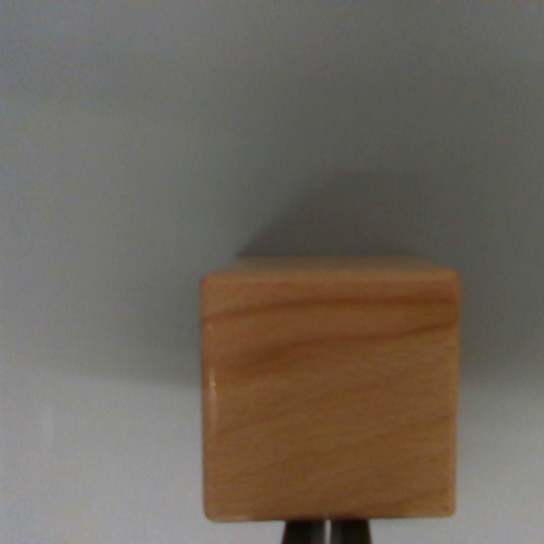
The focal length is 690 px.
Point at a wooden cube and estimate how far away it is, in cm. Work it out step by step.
Position in the image: (331, 351)
Edge pixels: (204, 389), (457, 389)
Apparent span = 457 - 204 = 253 px
True span ≈ 4.1 cm
Depth = focal length × true span / apparent span = 690 × 4.1 / 253 = 11.2 cm
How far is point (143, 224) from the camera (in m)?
0.155
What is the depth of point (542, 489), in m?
0.164
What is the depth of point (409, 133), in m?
0.155
